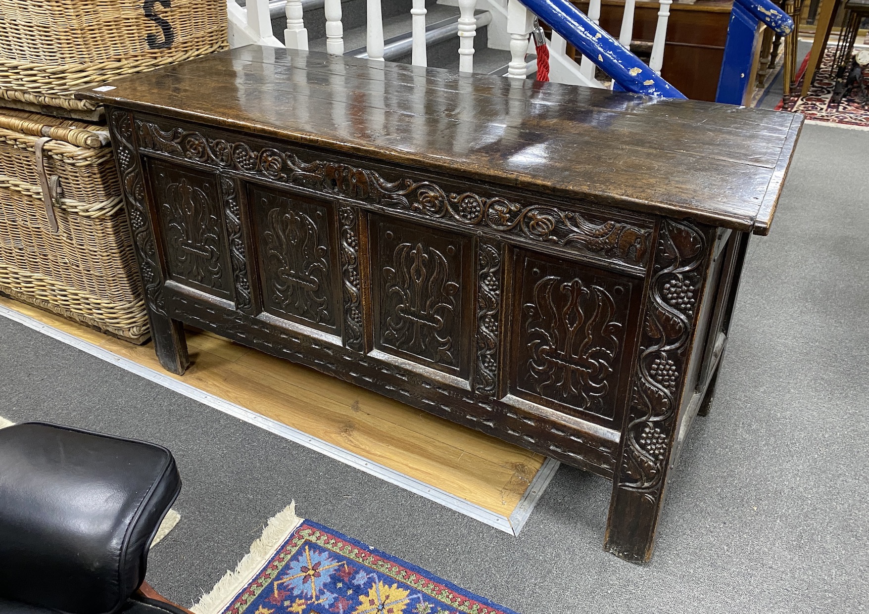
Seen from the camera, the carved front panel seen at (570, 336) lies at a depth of 1.84 m.
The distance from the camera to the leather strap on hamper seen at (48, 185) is 2.42 m.
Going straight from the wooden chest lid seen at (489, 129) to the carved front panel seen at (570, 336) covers 0.42 m.
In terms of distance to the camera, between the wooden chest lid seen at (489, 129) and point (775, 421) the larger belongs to point (775, 421).
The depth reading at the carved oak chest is 1.89 m.
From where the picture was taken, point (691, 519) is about 2.05 m away.
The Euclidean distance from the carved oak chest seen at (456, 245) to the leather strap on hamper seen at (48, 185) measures 1.11 m.
